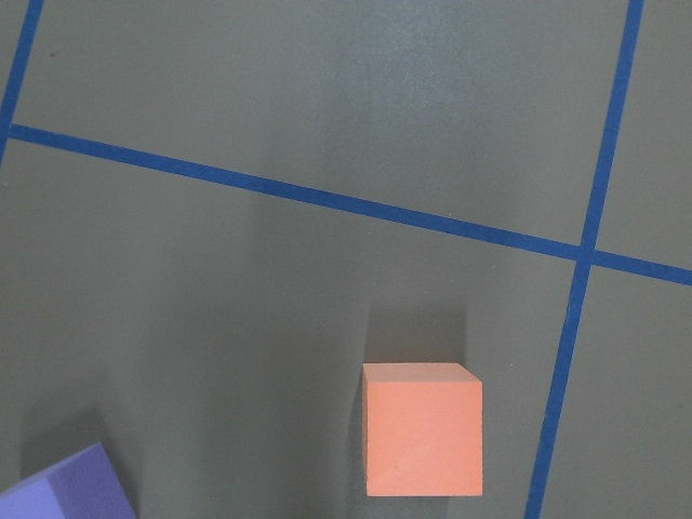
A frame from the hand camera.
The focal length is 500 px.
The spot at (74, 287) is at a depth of 33.4 centimeters.
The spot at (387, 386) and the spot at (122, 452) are 18.8 centimeters apart.
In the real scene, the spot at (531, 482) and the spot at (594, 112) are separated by 25.0 centimeters, point to point.
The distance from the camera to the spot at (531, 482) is 32.9 centimeters.
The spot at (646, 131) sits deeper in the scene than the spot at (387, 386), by 6.5 centimeters.
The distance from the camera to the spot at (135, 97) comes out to 33.9 centimeters.
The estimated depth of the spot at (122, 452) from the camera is 32.9 centimeters.
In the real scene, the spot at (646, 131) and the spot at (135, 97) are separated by 34.6 centimeters, point to point.
